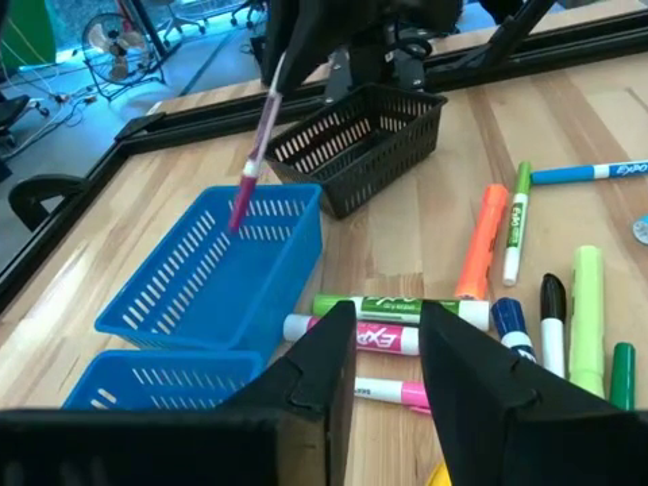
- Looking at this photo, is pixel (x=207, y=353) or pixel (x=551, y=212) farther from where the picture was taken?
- pixel (x=551, y=212)
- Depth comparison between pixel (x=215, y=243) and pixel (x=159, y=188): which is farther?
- pixel (x=159, y=188)
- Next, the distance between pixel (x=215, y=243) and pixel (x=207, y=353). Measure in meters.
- 0.156 meters
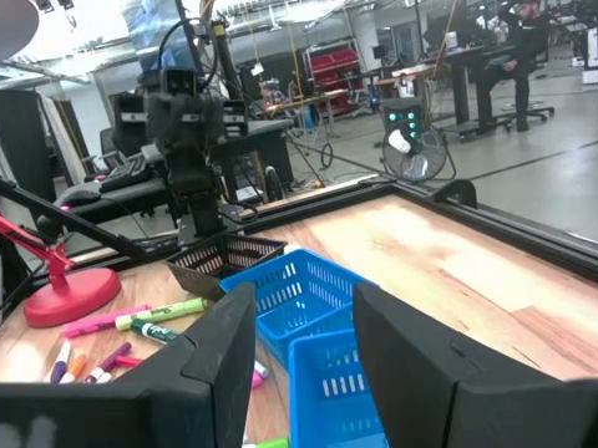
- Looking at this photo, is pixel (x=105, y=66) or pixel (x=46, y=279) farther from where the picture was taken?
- pixel (x=105, y=66)
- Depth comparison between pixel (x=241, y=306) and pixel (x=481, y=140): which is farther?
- pixel (x=481, y=140)
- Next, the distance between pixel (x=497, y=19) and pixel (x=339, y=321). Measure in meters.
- 4.783 meters
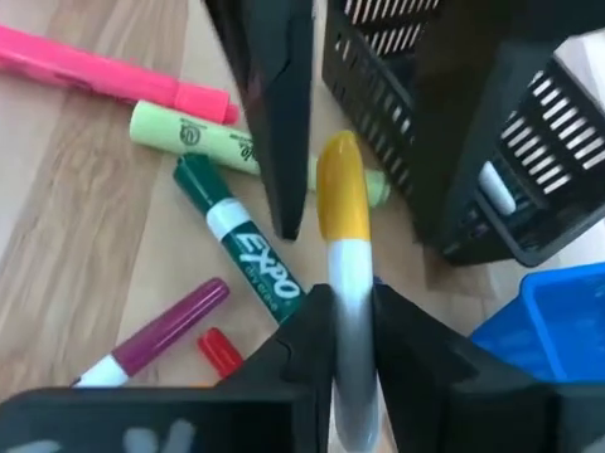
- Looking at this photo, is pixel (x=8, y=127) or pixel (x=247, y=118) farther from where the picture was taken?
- pixel (x=8, y=127)
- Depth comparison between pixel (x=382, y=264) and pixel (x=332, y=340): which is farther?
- pixel (x=382, y=264)
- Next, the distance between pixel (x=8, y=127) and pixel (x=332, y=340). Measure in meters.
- 0.172 meters
